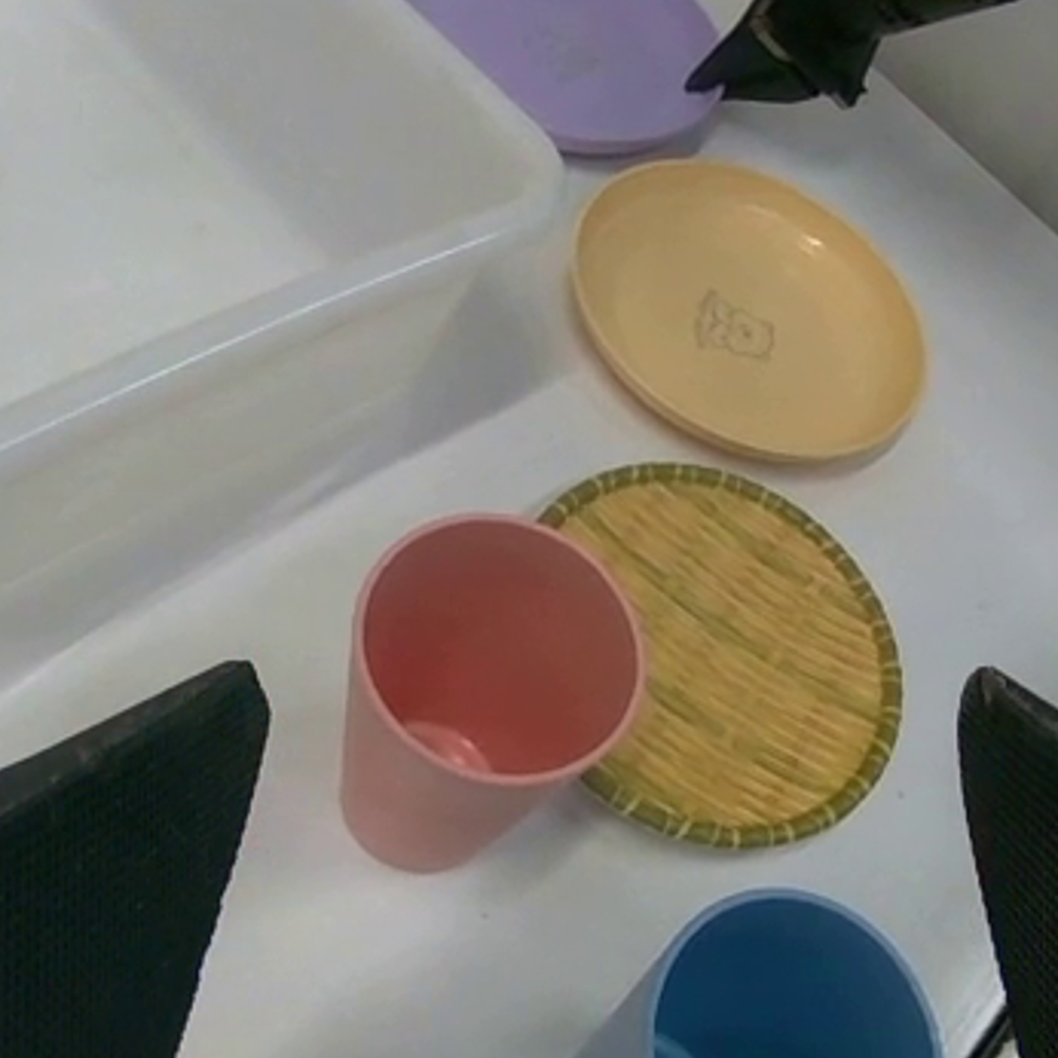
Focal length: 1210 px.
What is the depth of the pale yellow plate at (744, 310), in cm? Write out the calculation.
True span ≈ 19.8 cm
Edge pixels: (579, 228), (918, 398)
Span in pixels = √((918 - 579)² + (398 - 228)²) = 379 px
Distance = focal length × true span / span in pixels = 1210 × 19.8 / 379 = 63.2 cm
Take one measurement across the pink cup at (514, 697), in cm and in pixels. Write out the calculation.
True span ≈ 8.1 cm
Edge pixels: (352, 684), (639, 708)
Span in pixels = √((639 - 352)² + (708 - 684)²) = 288 px
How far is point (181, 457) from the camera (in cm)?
43.3
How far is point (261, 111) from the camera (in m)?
0.555
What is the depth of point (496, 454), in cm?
53.9
